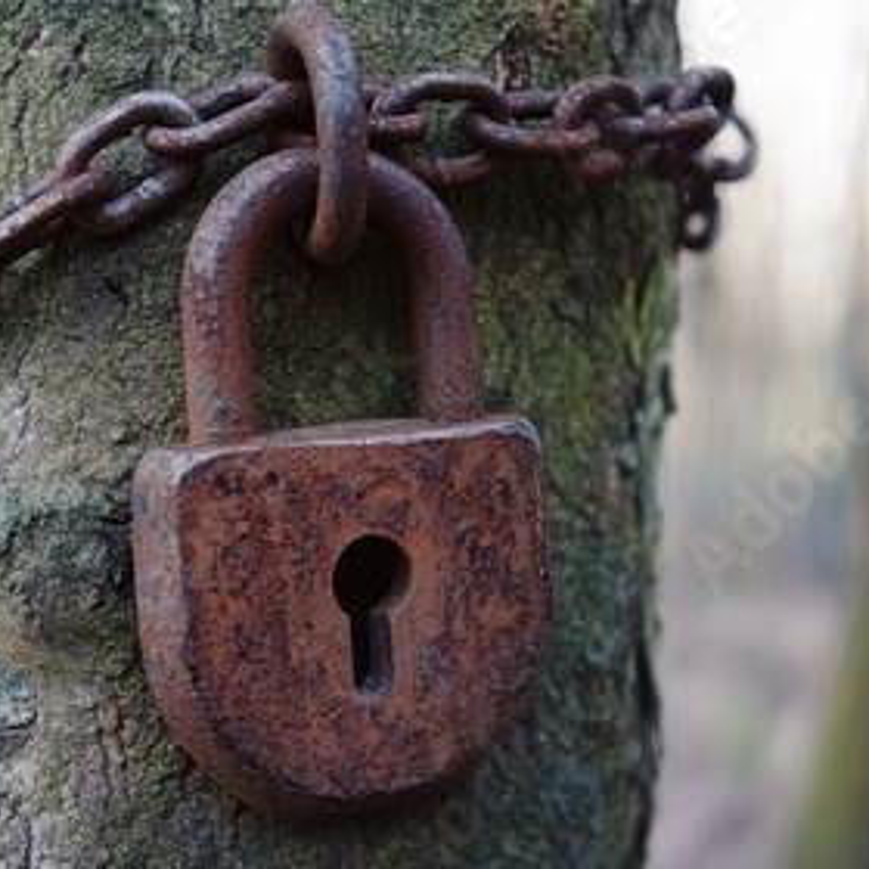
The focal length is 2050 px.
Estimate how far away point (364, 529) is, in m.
0.34
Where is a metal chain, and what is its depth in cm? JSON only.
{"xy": [184, 144], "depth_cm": 33.8}
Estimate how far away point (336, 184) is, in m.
0.33
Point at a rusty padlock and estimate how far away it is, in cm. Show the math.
Location: (339, 535)
Opposite edges: (302, 150), (346, 808)
Size in pixels = √((346 - 302)² + (808 - 150)²) = 659 px
Real size ≈ 10.9 cm
Distance = focal length · real size / size in pixels = 2050 · 10.9 / 659 = 33.9 cm
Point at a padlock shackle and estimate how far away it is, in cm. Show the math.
Location: (237, 265)
Opposite edges: (181, 299), (470, 283)
Size in pixels = √((470 - 181)² + (299 - 283)²) = 289 px
Real size ≈ 4.8 cm
Distance = focal length · real size / size in pixels = 2050 · 4.8 / 289 = 34.0 cm
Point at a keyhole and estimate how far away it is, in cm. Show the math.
Location: (370, 606)
Opposite edges: (370, 538), (370, 690)
Size in pixels = 690 - 538 = 152 px
Real size ≈ 2.6 cm
Distance = focal length · real size / size in pixels = 2050 · 2.6 / 152 = 35.1 cm
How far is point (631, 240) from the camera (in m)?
0.40
